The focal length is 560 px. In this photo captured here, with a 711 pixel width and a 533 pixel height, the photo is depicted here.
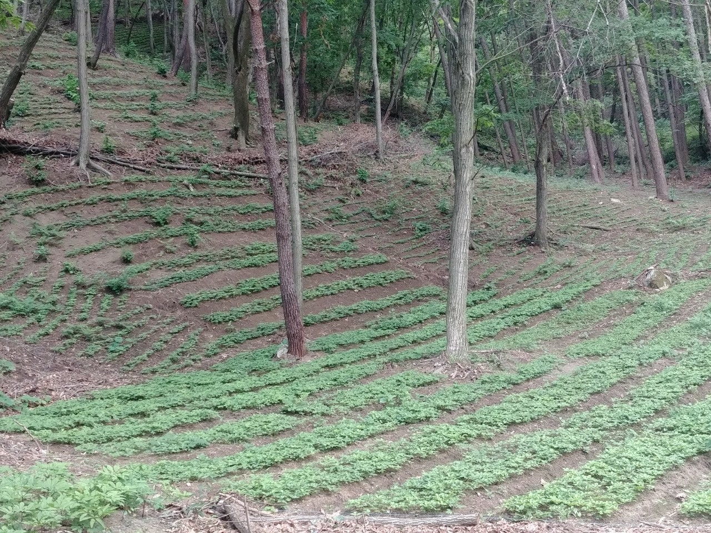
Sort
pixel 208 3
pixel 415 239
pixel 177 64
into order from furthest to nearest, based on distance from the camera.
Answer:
pixel 208 3 → pixel 177 64 → pixel 415 239

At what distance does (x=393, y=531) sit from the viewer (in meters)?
4.70

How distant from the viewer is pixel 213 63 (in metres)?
33.1

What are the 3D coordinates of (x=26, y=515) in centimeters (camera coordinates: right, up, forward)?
(-226, -171, 388)

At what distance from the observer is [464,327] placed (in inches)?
358

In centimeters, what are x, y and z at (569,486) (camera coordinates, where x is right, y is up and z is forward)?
(205, -211, 541)

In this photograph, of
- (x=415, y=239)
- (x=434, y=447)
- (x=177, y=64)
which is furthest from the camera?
(x=177, y=64)

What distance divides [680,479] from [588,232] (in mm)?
13743

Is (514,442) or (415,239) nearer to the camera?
(514,442)

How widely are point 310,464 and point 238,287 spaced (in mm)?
7741

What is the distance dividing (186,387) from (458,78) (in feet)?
21.6

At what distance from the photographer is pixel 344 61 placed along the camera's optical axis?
2572 centimetres

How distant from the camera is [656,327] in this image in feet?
34.2

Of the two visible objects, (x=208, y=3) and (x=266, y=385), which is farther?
(x=208, y=3)

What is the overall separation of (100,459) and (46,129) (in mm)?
13940

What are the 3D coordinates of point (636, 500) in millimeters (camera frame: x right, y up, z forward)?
(2598, -2166, 5219)

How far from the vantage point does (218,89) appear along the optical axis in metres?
26.0

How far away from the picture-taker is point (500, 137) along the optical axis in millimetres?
34188

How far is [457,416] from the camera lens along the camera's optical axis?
7297 millimetres

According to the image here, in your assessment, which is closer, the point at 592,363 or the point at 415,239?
the point at 592,363

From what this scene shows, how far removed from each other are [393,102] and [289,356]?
20751mm

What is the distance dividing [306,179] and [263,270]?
648 centimetres

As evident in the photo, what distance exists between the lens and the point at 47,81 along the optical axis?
2077 cm
